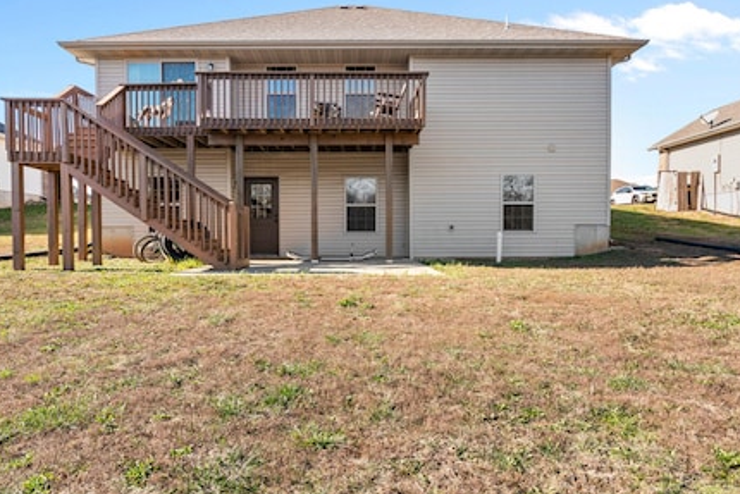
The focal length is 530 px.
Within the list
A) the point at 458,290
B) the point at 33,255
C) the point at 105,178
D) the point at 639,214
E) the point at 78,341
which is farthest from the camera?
the point at 639,214

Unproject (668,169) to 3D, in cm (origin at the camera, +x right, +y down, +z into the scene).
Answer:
(1566, -406, 2796)

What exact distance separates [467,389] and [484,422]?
19.8 inches

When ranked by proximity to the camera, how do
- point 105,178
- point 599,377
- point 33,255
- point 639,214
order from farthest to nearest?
point 639,214, point 33,255, point 105,178, point 599,377

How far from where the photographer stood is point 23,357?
4.53m

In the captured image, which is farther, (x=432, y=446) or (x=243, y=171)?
(x=243, y=171)

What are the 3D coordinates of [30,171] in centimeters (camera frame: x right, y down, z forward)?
(-1734, -386, 2673)

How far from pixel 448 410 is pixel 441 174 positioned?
32.7 feet

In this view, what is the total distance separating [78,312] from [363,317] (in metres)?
3.24

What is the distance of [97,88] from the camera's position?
1279 cm

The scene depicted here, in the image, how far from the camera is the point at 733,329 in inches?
216

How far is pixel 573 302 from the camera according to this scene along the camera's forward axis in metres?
6.72

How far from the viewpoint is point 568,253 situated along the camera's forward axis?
43.1ft

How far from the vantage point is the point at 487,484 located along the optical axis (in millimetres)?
2734

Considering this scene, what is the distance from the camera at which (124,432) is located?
3242 millimetres

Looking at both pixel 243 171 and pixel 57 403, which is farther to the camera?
pixel 243 171

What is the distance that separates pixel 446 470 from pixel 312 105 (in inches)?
367

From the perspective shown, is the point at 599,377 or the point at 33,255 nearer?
the point at 599,377

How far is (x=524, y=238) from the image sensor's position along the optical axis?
13211mm

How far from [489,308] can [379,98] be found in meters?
6.84

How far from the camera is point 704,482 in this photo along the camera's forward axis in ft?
9.09

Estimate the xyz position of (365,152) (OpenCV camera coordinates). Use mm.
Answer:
(-111, -2375, 13290)

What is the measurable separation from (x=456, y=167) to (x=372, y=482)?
10971 mm
